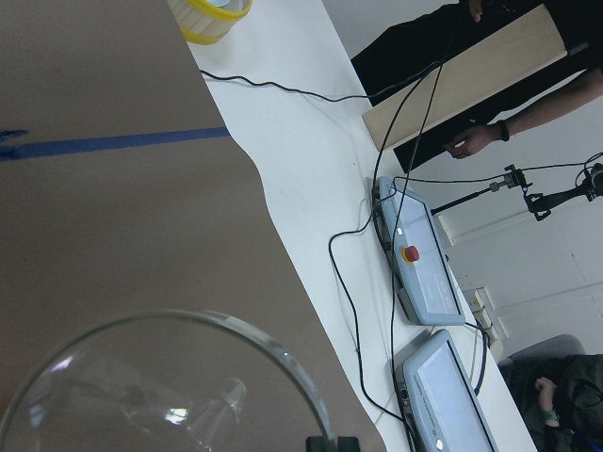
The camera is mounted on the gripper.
### What depth would a depth sensor at the camera report for the point at <255, 308>, in m? Just the number.
0.345

### How far do you reckon the point at <255, 308> is from the point at <73, 341>, in m? Just the number.
0.144

### Along the viewing direction, how far away is the point at <65, 244>, in m? Just the number.
0.252

### How far into the scene is the point at <77, 193>, counting from the camera, in m? Just the number.
0.270

### i need the depth for the point at <73, 341>
Give it in m. Just the number.
0.227

### Quick sanity check: the point at <236, 166> more than 0.82 m out from the camera? True or false?
false

### What's the distance from my viewpoint to the point at <83, 242>, in m? Just the number.
0.260

